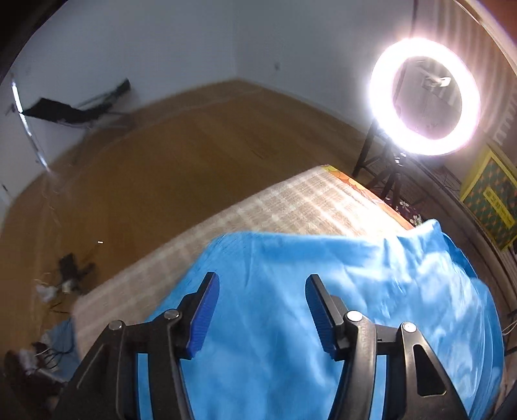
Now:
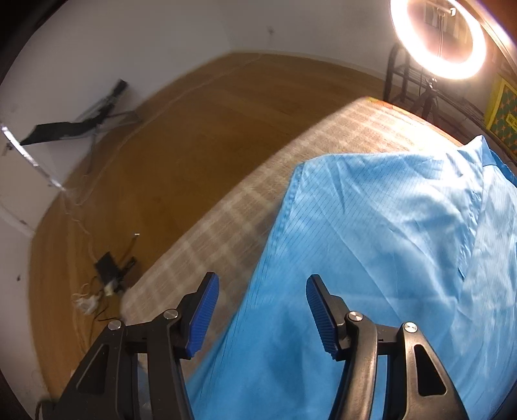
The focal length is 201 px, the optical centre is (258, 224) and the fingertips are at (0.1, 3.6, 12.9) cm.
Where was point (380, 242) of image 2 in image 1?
[268, 321]
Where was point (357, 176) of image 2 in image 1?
[269, 256]
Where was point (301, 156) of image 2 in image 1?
[231, 224]
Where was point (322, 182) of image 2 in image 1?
[232, 257]
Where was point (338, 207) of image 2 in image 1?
[241, 281]
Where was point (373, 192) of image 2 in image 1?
[281, 272]
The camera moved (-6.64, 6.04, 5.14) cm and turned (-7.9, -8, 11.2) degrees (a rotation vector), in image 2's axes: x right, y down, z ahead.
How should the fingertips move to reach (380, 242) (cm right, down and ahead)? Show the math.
Match in image 1: (268, 321)
Lens distortion: too large to triangulate
Depth by eye ≈ 18.9 cm
Right of the camera ≈ 13.3 cm
Down from the camera ≈ 2.0 cm
From the fingertips = (right, down, depth) - fingertips = (13.3, 2.0, 18.9) - (0.1, 3.6, 12.9) = (13.2, -1.6, 6.0) cm
Between the fingers? no
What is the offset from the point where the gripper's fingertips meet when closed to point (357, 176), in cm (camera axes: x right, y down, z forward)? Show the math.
Match in image 1: (269, 256)
Lens distortion: too large to triangulate
Depth by eye ≈ 23.3 cm
Right of the camera ≈ 12.9 cm
Down from the camera ≈ -6.3 cm
From the fingertips = (right, down, depth) - fingertips = (12.9, -6.3, 23.3) - (0.1, 3.6, 12.9) = (12.8, -9.9, 10.4) cm
Between the fingers? no
